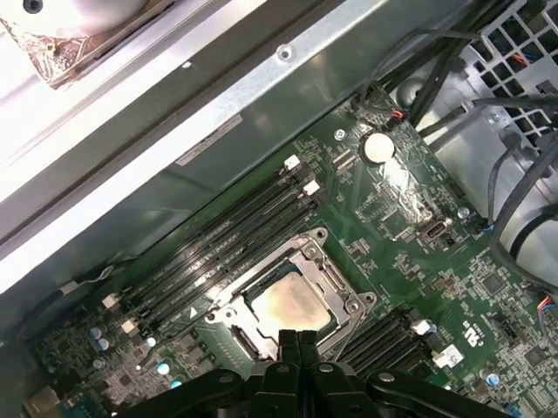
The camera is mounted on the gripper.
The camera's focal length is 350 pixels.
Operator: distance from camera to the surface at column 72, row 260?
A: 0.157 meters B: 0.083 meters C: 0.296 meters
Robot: A
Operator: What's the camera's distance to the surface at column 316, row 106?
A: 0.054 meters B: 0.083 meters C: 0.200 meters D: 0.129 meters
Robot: C
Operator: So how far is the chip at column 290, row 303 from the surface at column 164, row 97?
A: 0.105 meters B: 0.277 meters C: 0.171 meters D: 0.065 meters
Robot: C
